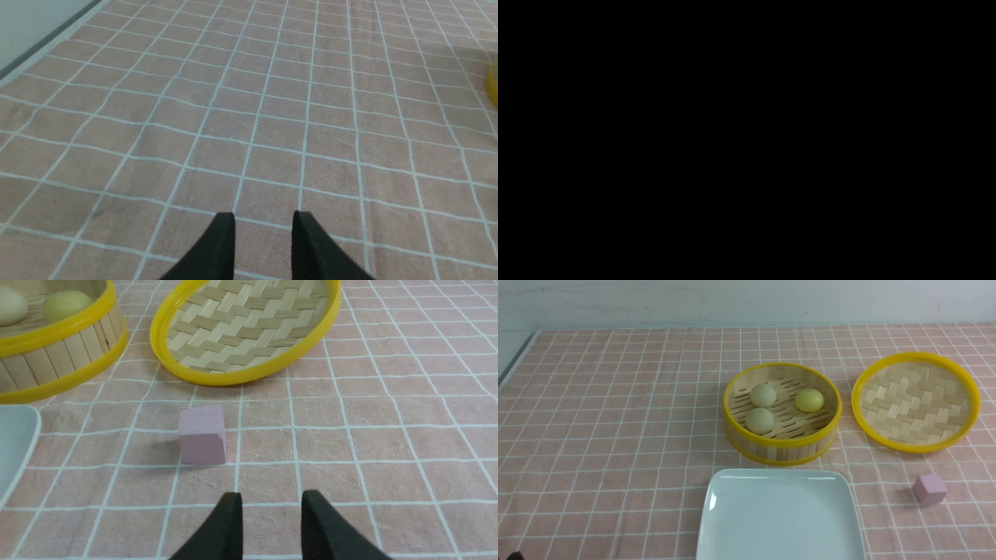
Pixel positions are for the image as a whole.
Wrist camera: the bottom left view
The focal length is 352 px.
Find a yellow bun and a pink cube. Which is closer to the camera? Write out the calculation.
Yellow bun: at (66, 303), depth ≈ 39.2 cm
Pink cube: at (203, 435), depth ≈ 26.5 cm
Comparison: 26.5 < 39.2
Answer: pink cube
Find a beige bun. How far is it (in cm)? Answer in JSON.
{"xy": [10, 305], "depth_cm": 45.5}
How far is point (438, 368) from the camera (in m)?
0.375
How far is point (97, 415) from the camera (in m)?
0.339
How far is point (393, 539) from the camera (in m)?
0.231
